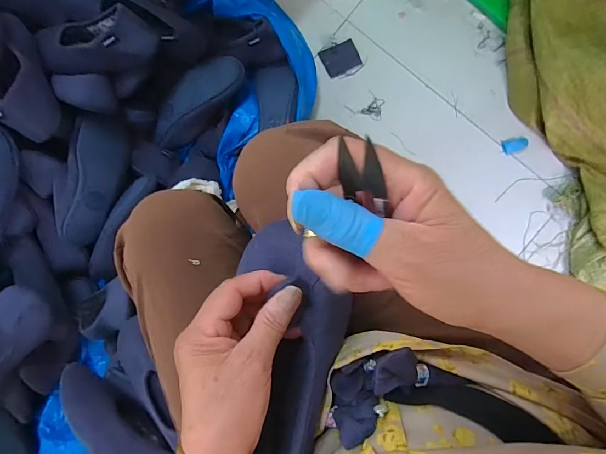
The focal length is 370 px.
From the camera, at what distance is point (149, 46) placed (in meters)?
0.67

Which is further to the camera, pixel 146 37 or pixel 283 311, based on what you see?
pixel 146 37

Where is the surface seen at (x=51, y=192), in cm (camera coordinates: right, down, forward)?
(-46.1, -6.2, 68.2)

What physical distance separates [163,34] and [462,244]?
2.320 feet

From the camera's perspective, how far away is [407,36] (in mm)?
803

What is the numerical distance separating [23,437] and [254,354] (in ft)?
2.81

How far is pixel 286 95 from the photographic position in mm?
733

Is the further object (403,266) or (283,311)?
(283,311)

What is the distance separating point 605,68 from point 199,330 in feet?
2.63

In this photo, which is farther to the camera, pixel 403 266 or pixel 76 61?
pixel 76 61

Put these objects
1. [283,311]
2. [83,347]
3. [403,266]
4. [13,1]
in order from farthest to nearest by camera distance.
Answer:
[83,347] → [13,1] → [283,311] → [403,266]

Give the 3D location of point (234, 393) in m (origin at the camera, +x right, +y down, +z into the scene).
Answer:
(-0.042, 0.104, 0.223)

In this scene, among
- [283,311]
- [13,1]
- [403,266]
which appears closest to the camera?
[403,266]

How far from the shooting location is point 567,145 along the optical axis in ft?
2.44

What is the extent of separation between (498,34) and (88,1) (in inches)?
32.57

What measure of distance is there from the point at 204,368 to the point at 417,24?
2.746 ft

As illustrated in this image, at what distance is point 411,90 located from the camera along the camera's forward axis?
0.79m

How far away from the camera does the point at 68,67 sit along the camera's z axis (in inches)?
26.29

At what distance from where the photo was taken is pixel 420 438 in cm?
24.1

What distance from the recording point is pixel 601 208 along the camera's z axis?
0.73 metres

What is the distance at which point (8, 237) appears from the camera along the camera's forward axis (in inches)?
26.73

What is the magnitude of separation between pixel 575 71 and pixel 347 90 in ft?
1.38

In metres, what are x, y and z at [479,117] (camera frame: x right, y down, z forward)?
(0.378, -0.234, 0.789)
